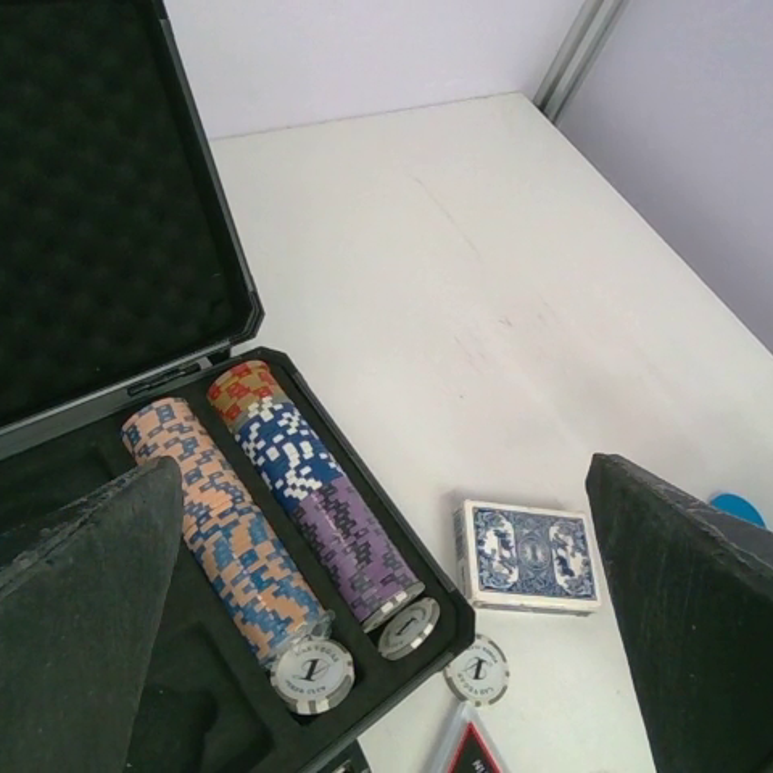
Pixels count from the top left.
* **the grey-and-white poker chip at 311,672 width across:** 3.8 centimeters
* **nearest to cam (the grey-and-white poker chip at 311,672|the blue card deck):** The grey-and-white poker chip
